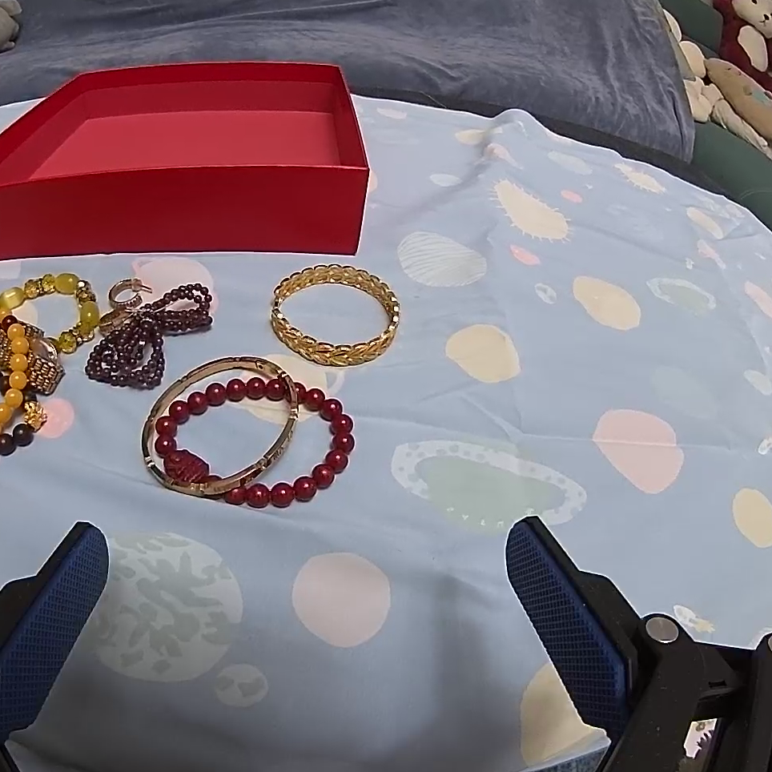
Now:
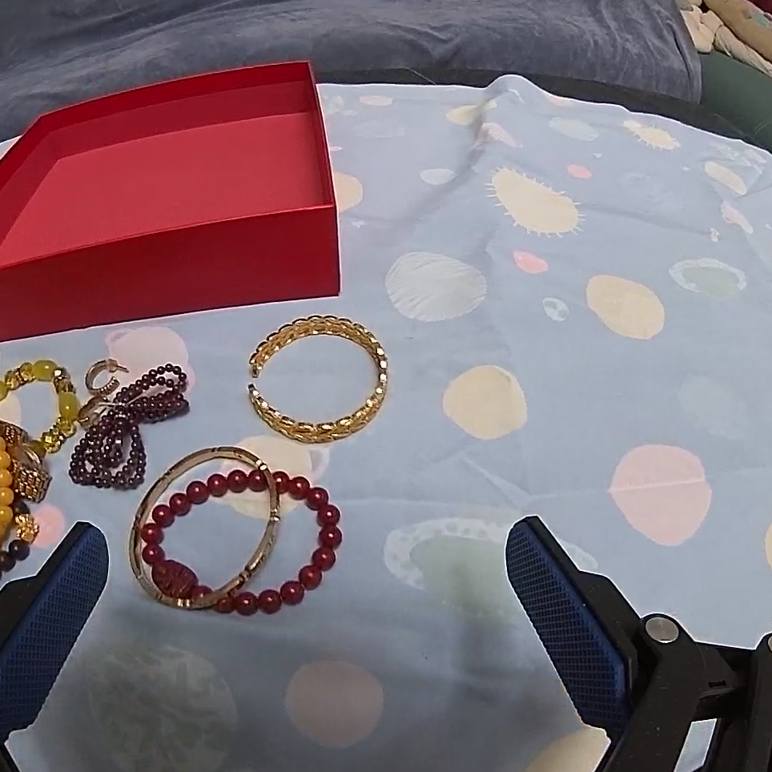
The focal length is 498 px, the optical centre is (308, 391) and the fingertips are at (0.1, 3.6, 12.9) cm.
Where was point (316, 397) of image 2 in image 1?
[333, 326]
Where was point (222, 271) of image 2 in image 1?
[251, 218]
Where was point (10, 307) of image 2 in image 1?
[37, 225]
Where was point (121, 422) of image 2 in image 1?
[146, 326]
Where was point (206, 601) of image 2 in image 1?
[217, 488]
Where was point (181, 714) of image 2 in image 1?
[180, 604]
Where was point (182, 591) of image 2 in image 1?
[194, 478]
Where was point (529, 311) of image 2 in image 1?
[523, 291]
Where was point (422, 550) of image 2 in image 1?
[426, 465]
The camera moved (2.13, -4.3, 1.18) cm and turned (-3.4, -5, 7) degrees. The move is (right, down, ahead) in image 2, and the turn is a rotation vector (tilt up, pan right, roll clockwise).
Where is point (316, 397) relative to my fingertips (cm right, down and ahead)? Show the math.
Same point in image 1: (333, 326)
Lens distortion: small
With the camera's turn undone = (333, 326) rotated by (3.4, 5, -7) degrees = (367, 290)
Shift in y = 290 - 397 = -107 px
Pixels from centre = 290 - 391 = -101 px
Depth = (focal length * move down - pixels from centre * move ahead) / shift = (498 * (-4.3) - (-101) * 1.18) / (-107) = (-2141.4 - (-119.18)) / (-107) = -2022.22 / (-107) = 18.9 cm
Right of the camera = (x - centre x) * depth / focal length = (316 - 308) * 18.9 / 498 = 0.3 cm
Down from the camera = (y - centre y) * depth / focal length = (397 - 391) * 18.9 / 498 = 0.2 cm
Offset = (right, down, depth) - fingertips = (0.3, 0.2, 18.9) - (0.1, 3.6, 12.9) = (0.2, -3.4, 6.0) cm
Between the fingers? no
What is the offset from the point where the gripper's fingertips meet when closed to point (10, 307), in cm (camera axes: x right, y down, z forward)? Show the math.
Same point in image 1: (37, 225)
Lens distortion: too large to triangulate
Depth: about 21.7 cm
Right of the camera: about -15.1 cm
Down from the camera: about -4.3 cm
Offset = (right, down, depth) - fingertips = (-15.1, -4.3, 21.7) - (0.1, 3.6, 12.9) = (-15.2, -7.9, 8.8) cm
Between the fingers? no
